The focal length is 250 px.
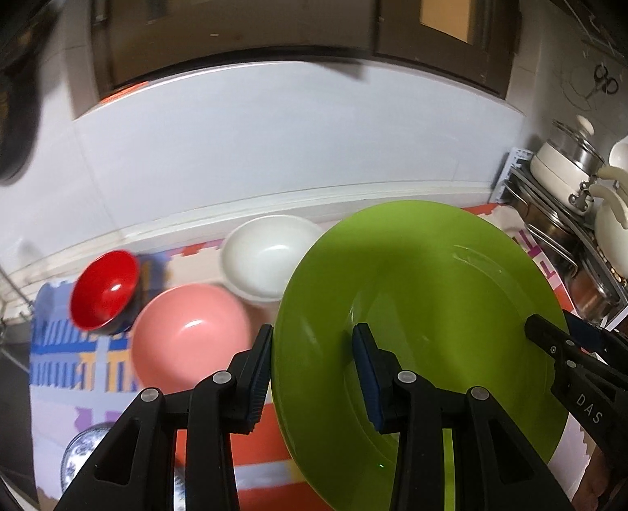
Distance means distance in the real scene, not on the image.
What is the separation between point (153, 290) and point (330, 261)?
267mm

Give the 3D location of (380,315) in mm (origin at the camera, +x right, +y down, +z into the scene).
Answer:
(38, 34, 139)

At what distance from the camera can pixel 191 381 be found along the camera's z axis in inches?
7.97

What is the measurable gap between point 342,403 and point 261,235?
24.0 centimetres

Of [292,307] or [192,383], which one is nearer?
[292,307]

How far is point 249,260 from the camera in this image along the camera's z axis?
0.996ft

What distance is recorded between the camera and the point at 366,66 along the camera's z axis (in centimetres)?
22.9

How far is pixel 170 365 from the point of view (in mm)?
205

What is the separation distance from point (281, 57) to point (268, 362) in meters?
0.285

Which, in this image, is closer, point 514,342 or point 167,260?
point 514,342

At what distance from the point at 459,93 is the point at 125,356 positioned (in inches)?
22.49

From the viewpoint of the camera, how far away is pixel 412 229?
16.6cm

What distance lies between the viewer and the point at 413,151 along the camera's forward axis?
0.335m

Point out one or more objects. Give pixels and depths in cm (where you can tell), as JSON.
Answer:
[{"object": "white bowl", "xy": [268, 255], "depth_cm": 31.4}, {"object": "red bowl", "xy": [103, 290], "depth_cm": 24.1}, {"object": "blue-and-white dish", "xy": [79, 455]}, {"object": "large green plate", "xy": [431, 300], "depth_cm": 14.8}, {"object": "pink bowl", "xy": [187, 341], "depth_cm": 22.5}]

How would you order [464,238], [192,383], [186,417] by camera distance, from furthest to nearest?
1. [192,383]
2. [464,238]
3. [186,417]

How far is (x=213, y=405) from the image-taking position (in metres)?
0.060

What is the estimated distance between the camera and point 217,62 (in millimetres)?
200

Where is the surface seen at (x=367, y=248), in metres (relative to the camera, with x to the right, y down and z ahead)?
(0.033, -0.004, 0.152)
